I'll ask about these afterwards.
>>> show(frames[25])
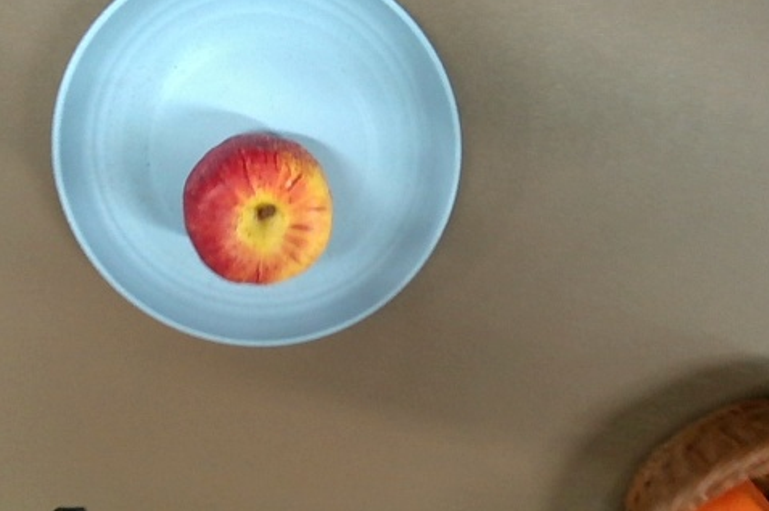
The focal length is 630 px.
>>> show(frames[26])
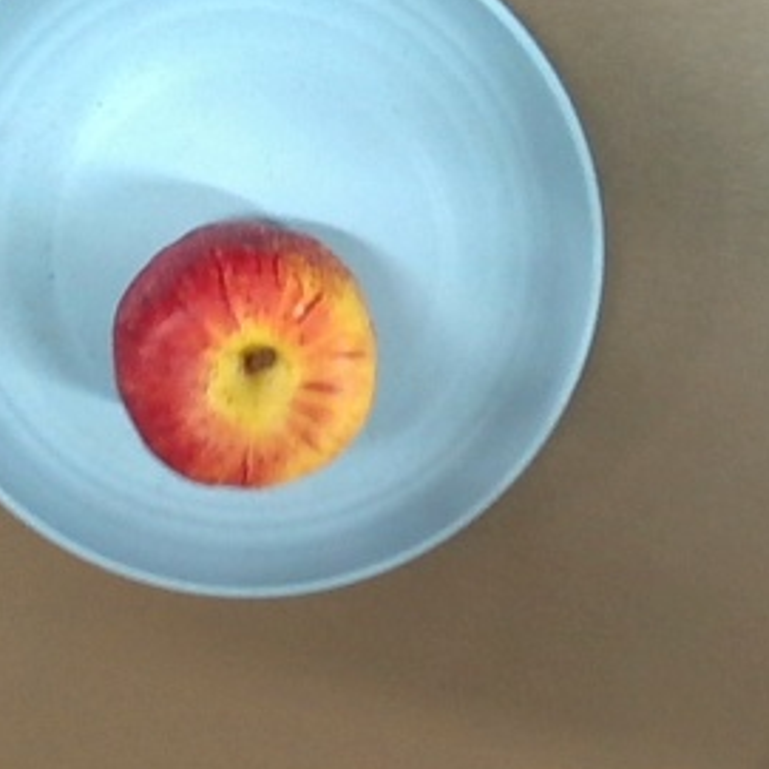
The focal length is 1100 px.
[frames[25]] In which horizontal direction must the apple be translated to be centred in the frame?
right

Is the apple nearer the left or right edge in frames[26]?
left

